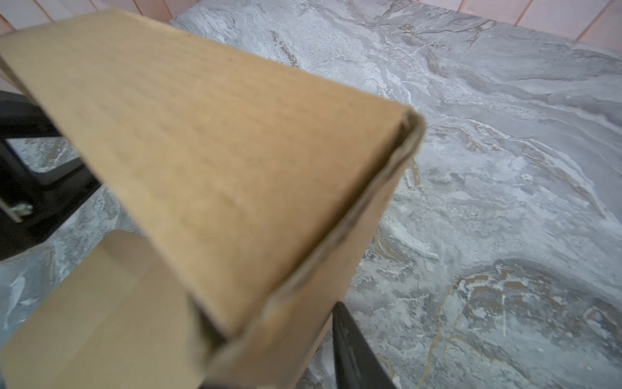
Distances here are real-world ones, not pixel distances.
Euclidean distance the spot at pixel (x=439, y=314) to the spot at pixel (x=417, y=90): 231 mm
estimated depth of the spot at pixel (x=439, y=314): 161 mm
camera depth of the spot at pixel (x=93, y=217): 236 mm
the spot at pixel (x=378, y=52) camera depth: 309 mm
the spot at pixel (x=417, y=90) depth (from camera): 267 mm
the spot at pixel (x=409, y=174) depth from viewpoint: 216 mm
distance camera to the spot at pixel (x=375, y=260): 183 mm
